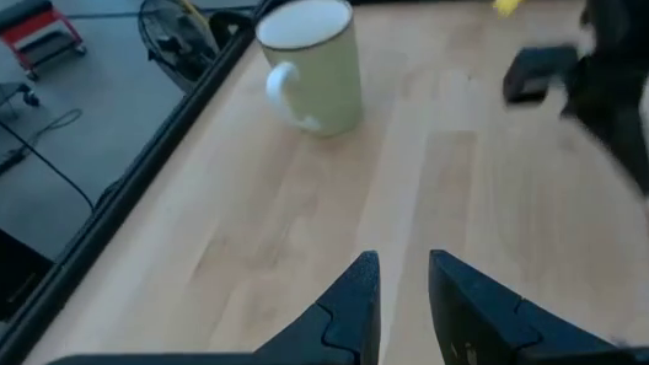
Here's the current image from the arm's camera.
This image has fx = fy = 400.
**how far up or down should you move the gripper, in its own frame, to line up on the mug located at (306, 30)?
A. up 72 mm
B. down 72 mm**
A. up 72 mm

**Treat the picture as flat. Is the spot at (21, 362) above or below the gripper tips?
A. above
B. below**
B. below

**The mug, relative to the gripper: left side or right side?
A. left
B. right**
A. left

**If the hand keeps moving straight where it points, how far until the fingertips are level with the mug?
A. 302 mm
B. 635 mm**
A. 302 mm

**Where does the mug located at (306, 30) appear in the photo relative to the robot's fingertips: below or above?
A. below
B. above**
B. above

